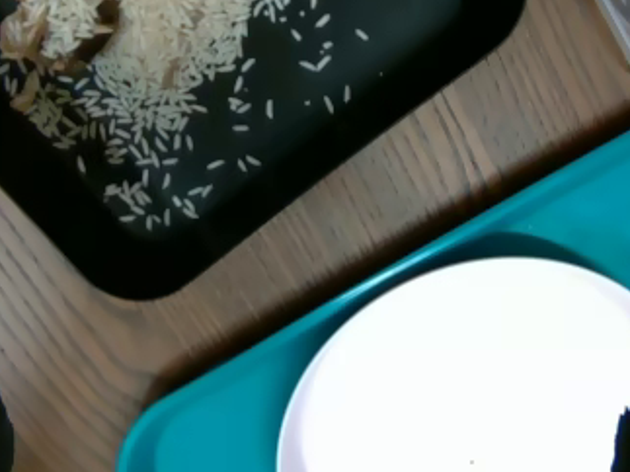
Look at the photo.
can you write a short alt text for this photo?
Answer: a black tray with scattered rice grains sits on a wooden surface next to a teal tray holding a round white plate.
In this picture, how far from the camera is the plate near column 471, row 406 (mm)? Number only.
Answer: 293
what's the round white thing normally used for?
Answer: serving or eating food
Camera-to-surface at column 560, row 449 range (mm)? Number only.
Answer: 303
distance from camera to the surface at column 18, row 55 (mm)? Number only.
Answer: 225
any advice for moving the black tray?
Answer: keep it level and move it slowly so the loose grains don't spill out.
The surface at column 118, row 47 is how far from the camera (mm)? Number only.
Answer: 236
